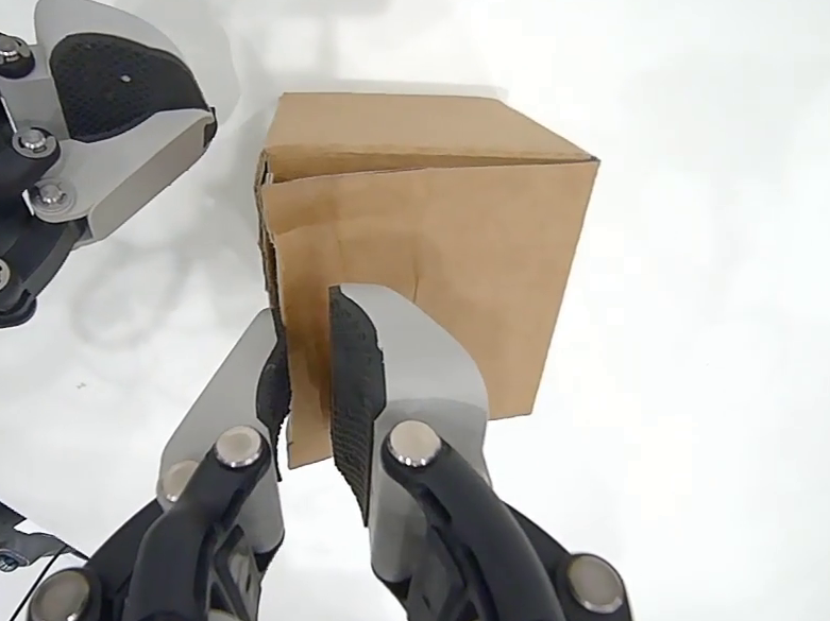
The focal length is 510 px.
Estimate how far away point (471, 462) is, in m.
0.09
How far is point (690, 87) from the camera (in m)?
0.18
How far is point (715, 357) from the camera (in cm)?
24.6
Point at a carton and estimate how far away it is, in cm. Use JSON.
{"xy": [447, 237], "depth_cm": 12.3}
